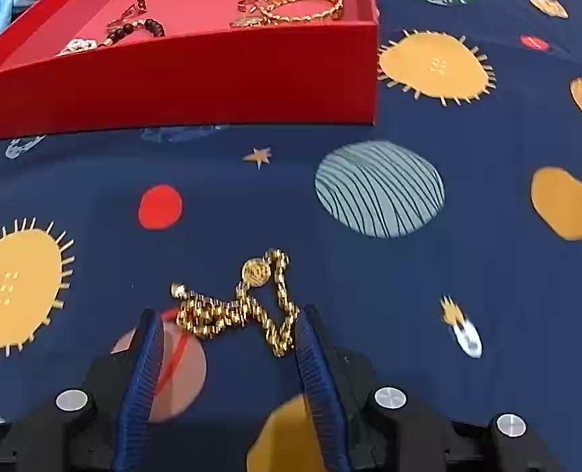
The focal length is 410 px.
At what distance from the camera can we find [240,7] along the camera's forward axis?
26.7cm

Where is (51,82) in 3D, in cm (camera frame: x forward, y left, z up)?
(17.2, 11.7, 7.7)

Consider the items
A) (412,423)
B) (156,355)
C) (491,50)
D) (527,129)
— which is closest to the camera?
(412,423)

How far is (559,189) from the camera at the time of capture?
15.0 centimetres

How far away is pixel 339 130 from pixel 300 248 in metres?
0.06

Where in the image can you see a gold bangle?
[304,2]

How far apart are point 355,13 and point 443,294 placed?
200mm

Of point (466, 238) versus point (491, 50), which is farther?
point (491, 50)

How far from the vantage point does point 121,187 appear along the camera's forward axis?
0.570 ft

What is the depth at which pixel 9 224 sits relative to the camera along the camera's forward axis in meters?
0.17

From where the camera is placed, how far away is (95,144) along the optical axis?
193mm

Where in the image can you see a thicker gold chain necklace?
(242,300)

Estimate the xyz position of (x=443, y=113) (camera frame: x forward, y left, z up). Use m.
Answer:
(0.181, -0.073, 0.056)

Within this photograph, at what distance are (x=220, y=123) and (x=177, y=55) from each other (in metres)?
0.04

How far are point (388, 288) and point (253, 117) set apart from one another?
3.87 inches

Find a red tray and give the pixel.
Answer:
(173,89)

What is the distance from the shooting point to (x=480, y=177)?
157mm

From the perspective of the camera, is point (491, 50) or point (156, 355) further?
point (491, 50)

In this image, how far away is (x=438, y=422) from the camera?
0.07 meters

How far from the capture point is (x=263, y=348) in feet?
0.42
